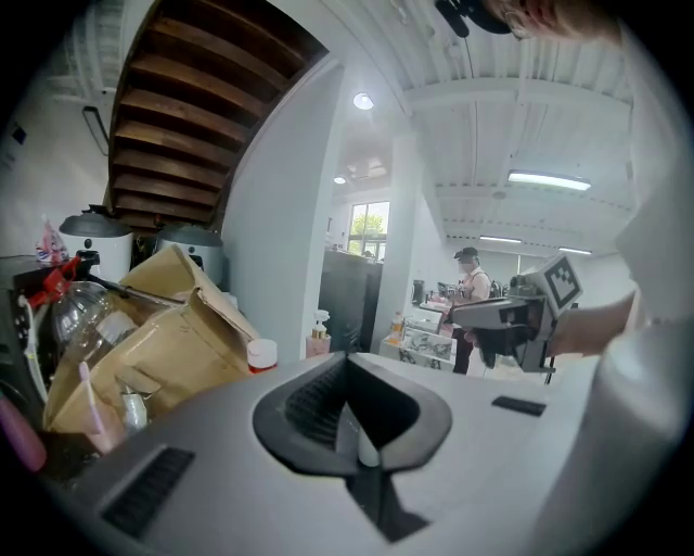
- the spot at pixel <217, 263> z-depth (inches): 42.1
- the spot at pixel <287, 212> vs the spot at pixel <259, 229> nearer: spot at pixel <287, 212>
- farther from lens, the spot at pixel <383, 321> or the spot at pixel <286, 319>: spot at pixel <383, 321>
- the spot at pixel <399, 310> distance from lens (inches): 53.2
- lens-to-spot at pixel <266, 151> distance (inches): 45.3
